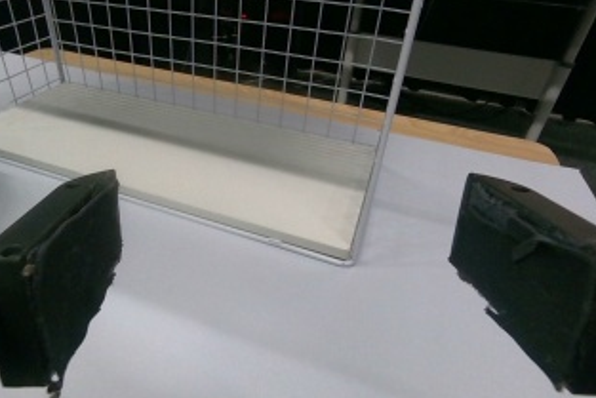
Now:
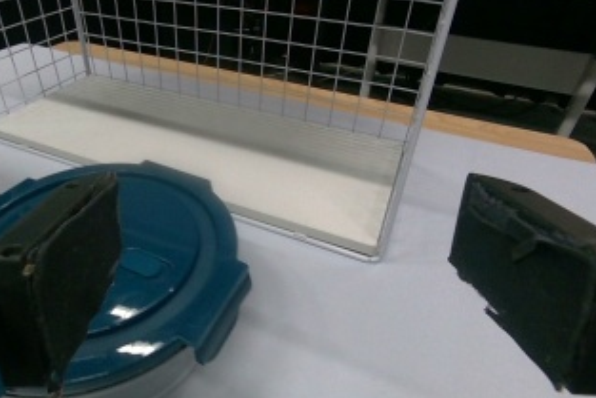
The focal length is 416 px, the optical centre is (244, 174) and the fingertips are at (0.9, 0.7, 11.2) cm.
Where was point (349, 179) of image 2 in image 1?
[323, 185]
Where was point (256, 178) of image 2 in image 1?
[230, 184]
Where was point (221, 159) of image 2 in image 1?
[197, 166]
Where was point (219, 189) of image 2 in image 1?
[194, 196]
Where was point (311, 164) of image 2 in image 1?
[285, 170]
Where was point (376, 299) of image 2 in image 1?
[350, 303]
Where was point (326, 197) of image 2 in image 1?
[300, 202]
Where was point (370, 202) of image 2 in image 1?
[343, 207]
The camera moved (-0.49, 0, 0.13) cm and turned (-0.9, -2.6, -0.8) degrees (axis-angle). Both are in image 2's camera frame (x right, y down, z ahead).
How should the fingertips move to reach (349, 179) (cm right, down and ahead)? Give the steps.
Same point in image 1: (323, 185)
Lens distortion: small
With the camera's turn undone = (323, 185) rotated by (0.9, 2.6, 0.8) degrees = (343, 180)
Shift in x = 343 - 349 = -6 px, too small to triangulate
Depth by eye ~ 35.3 cm
Right of the camera = (x - centre x) * depth / focal length = (349 - 244) * 35.3 / 416 = 8.9 cm
Down from the camera = (y - centre y) * depth / focal length = (179 - 174) * 35.3 / 416 = 0.4 cm
Offset = (right, down, depth) - fingertips = (8.9, 0.4, 35.3) - (0.9, 0.7, 11.2) = (8.0, -0.3, 24.1) cm
Would the fingertips close on that exact spot? no
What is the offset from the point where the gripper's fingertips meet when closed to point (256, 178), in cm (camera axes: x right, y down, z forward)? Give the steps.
Same point in image 1: (230, 184)
Lens distortion: small
With the camera's turn undone = (230, 184) rotated by (0.9, 2.6, 0.8) degrees = (249, 177)
Shift in x = 249 - 256 = -7 px, too small to triangulate
Depth by eye ~ 35.3 cm
Right of the camera = (x - centre x) * depth / focal length = (256 - 244) * 35.3 / 416 = 1.0 cm
Down from the camera = (y - centre y) * depth / focal length = (178 - 174) * 35.3 / 416 = 0.3 cm
Offset = (right, down, depth) - fingertips = (1.0, 0.3, 35.3) - (0.9, 0.7, 11.2) = (0.1, -0.4, 24.1) cm
Would the fingertips close on that exact spot? no
